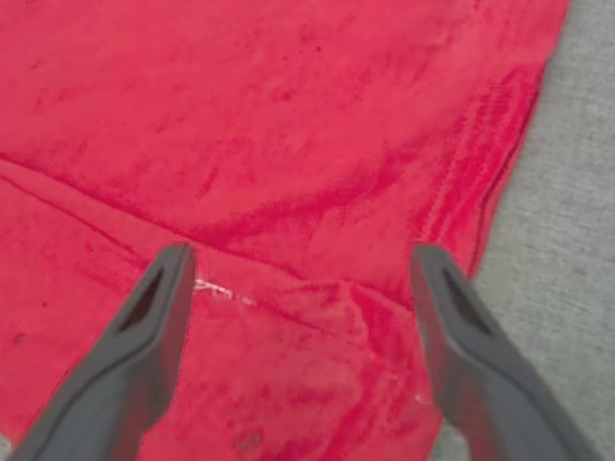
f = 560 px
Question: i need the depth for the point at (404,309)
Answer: 6.1 in

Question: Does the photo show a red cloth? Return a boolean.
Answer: true

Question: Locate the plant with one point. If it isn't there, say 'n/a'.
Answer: n/a

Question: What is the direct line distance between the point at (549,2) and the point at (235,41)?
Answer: 4.5 in

